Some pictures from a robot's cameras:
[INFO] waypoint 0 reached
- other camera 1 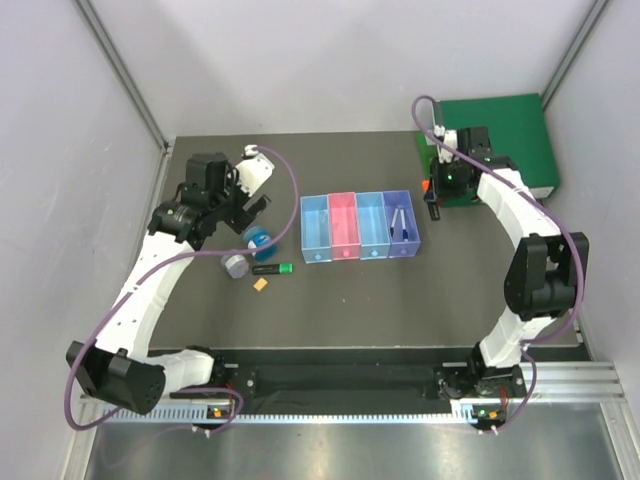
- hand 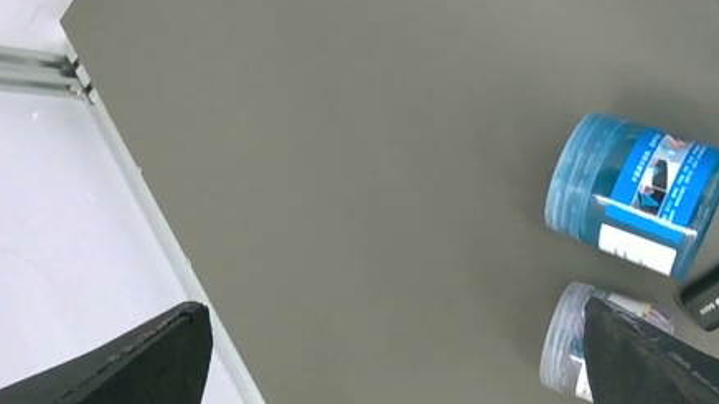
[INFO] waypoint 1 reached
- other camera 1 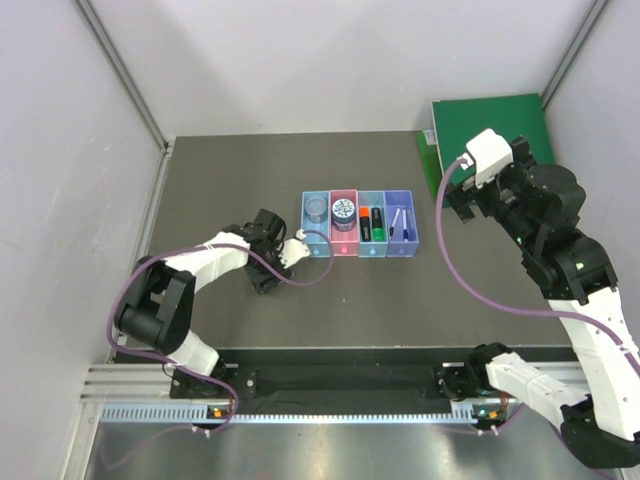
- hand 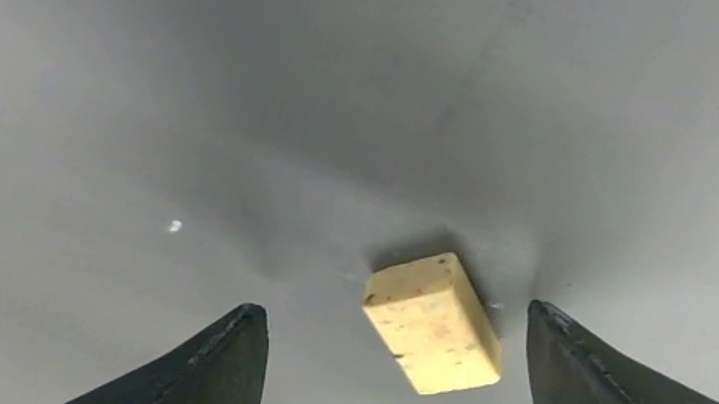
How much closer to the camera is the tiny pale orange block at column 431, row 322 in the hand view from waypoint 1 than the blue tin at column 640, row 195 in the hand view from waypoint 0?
15.0 cm
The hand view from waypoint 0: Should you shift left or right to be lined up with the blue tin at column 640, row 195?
right
